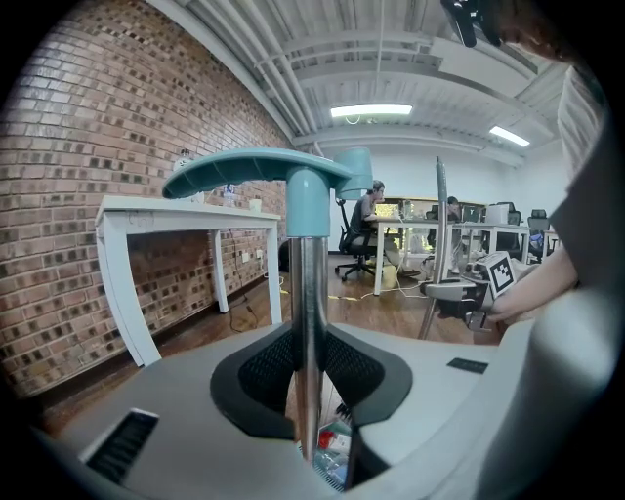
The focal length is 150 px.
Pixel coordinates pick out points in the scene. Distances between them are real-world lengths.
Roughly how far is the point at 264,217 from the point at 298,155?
697 mm

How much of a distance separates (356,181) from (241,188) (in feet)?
5.24

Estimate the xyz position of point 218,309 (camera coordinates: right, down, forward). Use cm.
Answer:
(-78.5, 55.0, 110.5)

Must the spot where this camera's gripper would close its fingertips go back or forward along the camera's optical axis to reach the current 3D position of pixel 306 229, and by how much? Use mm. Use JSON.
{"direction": "back", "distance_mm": 31}

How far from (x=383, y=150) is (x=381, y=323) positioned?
3590mm

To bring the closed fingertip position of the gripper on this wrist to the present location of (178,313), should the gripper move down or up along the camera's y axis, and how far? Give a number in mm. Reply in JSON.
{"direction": "down", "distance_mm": 413}

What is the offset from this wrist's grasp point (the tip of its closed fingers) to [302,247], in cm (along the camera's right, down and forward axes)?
(-1.2, -5.2, -3.0)

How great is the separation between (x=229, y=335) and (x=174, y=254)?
647mm

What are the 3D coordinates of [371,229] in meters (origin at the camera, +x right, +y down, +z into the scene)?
(0.788, -0.212, 1.763)

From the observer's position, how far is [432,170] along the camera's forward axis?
2610mm

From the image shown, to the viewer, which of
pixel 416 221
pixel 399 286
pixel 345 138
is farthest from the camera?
pixel 345 138

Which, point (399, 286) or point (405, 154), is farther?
point (405, 154)

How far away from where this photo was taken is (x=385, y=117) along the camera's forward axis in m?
2.20

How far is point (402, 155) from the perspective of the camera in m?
2.76

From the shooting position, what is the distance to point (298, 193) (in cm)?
7.7

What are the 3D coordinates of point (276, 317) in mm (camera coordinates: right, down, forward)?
(-223, 504, 958)

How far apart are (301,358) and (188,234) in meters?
1.16

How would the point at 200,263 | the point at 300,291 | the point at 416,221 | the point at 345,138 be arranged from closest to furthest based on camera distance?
the point at 300,291
the point at 200,263
the point at 416,221
the point at 345,138

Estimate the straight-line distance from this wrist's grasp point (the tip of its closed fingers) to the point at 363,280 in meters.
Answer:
1.93

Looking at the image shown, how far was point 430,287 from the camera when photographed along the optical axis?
0.24 m

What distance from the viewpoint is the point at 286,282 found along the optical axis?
182.3 centimetres

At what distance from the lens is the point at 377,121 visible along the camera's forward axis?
2.36 metres

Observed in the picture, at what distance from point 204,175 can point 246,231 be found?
1.55 m

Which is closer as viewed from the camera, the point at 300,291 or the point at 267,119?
the point at 300,291

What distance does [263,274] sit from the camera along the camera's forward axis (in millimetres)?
1827

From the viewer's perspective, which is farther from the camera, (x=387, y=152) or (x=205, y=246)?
(x=387, y=152)

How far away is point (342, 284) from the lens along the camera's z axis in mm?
1729
